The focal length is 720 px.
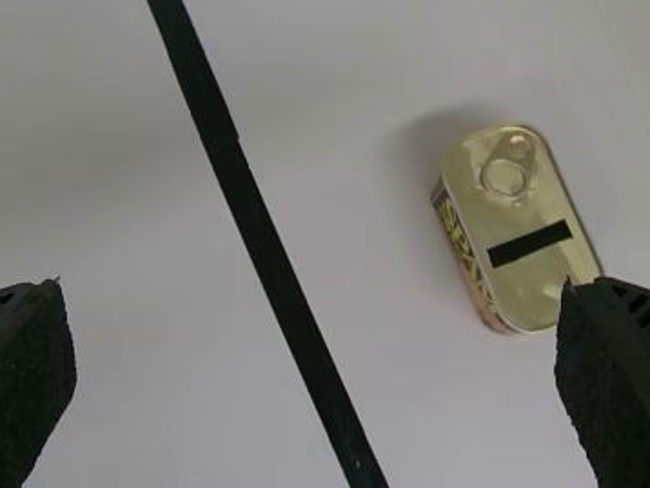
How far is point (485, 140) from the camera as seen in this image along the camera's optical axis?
34.6cm

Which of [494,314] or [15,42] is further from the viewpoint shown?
[15,42]

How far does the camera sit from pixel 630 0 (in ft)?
1.342

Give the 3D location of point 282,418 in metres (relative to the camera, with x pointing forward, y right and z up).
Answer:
(0.366, -0.021, -0.089)

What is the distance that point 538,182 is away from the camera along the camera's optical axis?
0.342m

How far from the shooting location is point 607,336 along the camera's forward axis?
0.096 meters

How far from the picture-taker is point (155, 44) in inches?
15.89

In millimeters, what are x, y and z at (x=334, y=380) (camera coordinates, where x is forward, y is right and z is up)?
(369, 6, -70)

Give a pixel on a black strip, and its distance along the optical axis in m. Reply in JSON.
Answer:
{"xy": [529, 245], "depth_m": 0.336}

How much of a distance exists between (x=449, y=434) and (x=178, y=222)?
0.180 meters

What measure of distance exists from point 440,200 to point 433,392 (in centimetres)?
10.0

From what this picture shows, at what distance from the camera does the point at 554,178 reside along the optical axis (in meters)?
0.343

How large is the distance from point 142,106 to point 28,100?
62 mm

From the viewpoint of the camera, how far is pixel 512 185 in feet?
1.122

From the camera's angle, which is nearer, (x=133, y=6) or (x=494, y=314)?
(x=494, y=314)

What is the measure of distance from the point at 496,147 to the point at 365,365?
0.424 feet

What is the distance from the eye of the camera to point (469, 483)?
14.14 inches
